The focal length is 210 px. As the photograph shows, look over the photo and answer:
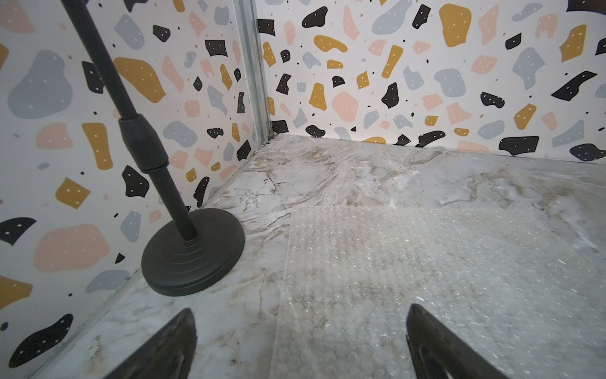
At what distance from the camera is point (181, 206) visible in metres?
0.222

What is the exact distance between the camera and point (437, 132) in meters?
0.422

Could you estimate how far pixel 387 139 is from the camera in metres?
0.458

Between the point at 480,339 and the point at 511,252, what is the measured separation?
11.7cm

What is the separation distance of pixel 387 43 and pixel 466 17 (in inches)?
4.43

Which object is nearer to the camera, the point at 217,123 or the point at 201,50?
the point at 201,50

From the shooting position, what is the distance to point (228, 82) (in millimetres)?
412

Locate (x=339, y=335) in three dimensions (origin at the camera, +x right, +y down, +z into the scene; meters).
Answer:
(0.035, 0.111, 0.183)

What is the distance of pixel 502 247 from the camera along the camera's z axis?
23.9 centimetres

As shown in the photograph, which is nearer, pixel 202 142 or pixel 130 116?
pixel 130 116

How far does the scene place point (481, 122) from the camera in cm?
39.3

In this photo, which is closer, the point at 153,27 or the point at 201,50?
the point at 153,27

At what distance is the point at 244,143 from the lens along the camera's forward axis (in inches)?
19.24

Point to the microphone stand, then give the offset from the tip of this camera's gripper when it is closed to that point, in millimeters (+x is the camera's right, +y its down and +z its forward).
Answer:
(193, 256), offset (-119, 12, 143)

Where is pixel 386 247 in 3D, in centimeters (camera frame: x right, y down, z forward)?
(10.3, 5.5, 24.9)

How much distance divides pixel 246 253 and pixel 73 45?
10.40 inches

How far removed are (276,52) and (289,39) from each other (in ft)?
0.121

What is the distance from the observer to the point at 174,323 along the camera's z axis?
3.25 inches
